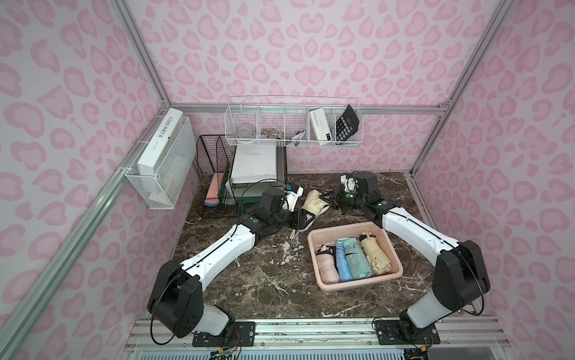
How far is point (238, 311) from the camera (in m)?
0.799
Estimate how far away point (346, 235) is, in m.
0.906
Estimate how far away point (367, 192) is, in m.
0.669
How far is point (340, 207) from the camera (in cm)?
76.7
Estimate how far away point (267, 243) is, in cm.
96.7
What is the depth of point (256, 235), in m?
0.585
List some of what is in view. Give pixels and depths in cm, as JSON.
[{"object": "mint green folded umbrella", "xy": [359, 267], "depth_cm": 76.8}, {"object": "pink folded umbrella", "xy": [329, 269], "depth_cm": 81.6}, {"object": "blue folded umbrella", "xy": [345, 275], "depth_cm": 79.3}, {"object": "pink plastic storage box", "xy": [349, 255], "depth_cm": 82.4}, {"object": "green document tray", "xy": [245, 193], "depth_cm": 69.6}, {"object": "black wire file rack", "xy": [222, 189], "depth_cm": 107.6}]
